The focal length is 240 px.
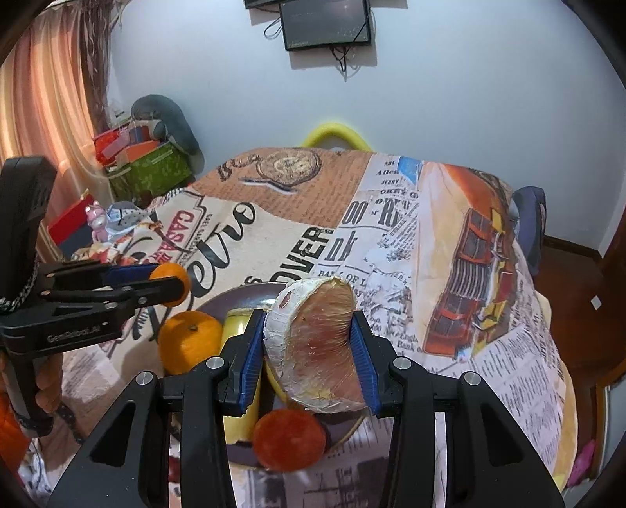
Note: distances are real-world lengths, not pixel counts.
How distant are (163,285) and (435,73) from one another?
3.986 feet

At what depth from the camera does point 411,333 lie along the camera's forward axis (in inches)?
8.43

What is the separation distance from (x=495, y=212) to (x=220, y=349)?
0.442 meters

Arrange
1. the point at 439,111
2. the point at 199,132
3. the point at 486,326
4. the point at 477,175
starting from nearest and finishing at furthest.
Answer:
the point at 486,326 < the point at 477,175 < the point at 439,111 < the point at 199,132

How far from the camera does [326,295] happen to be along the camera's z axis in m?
0.115

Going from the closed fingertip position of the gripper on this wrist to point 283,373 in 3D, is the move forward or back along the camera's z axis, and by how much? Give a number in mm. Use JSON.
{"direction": "back", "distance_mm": 33}

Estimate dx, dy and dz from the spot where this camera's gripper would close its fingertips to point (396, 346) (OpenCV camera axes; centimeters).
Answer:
(8.4, 4.6, 7.8)

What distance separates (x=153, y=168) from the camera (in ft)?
3.856

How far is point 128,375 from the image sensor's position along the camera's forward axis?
0.200 meters

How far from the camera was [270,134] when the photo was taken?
1193mm

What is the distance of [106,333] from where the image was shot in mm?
91

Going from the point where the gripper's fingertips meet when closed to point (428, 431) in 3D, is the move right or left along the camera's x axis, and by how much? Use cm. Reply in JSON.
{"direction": "right", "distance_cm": 3.0}

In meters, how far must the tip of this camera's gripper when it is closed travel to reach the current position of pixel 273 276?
0.180

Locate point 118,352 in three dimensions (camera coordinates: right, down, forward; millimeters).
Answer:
(-239, 120, 223)

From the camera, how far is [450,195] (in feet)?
1.077

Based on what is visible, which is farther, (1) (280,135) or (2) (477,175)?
(1) (280,135)

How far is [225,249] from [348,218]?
18.7cm

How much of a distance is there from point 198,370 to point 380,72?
1.204 m

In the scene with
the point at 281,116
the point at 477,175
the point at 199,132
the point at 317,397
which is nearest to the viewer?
the point at 317,397

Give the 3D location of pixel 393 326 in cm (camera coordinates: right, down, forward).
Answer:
(8.6, 6.7, 22.3)

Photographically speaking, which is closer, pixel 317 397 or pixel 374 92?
pixel 317 397

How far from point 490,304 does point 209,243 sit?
385 millimetres

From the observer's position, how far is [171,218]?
0.392 metres

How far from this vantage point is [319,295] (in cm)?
11.4

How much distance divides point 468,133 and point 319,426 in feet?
4.129

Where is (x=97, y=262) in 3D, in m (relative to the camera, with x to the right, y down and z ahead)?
(-0.184, 0.003, 0.154)
